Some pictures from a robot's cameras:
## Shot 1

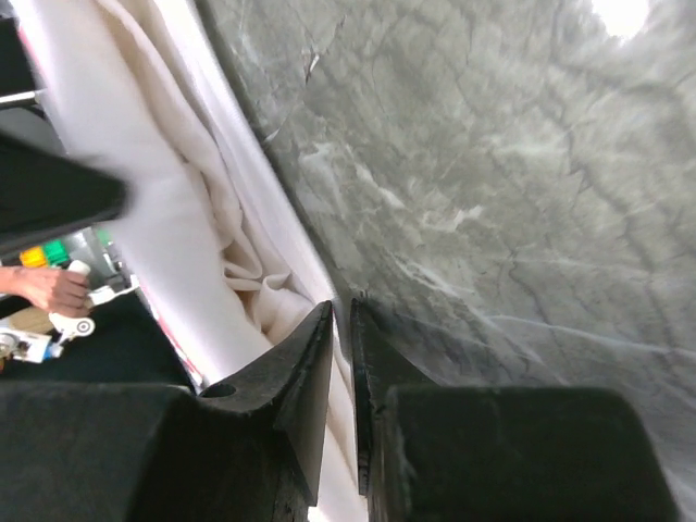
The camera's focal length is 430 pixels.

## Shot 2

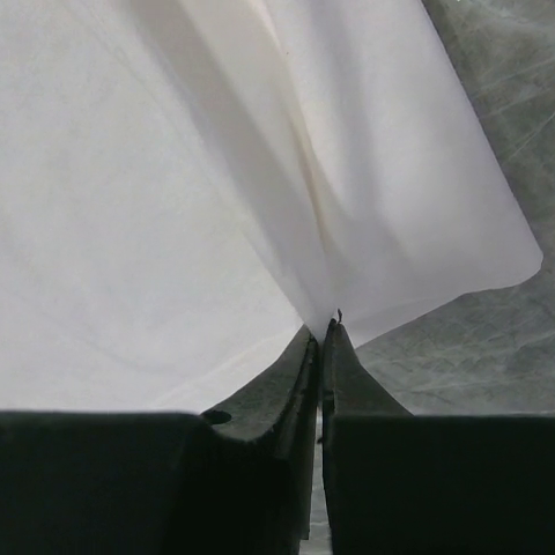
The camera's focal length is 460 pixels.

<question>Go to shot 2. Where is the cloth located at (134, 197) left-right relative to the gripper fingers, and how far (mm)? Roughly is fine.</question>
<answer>63 mm to the left</answer>
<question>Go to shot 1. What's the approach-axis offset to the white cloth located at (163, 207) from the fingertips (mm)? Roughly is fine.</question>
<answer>33 mm</answer>
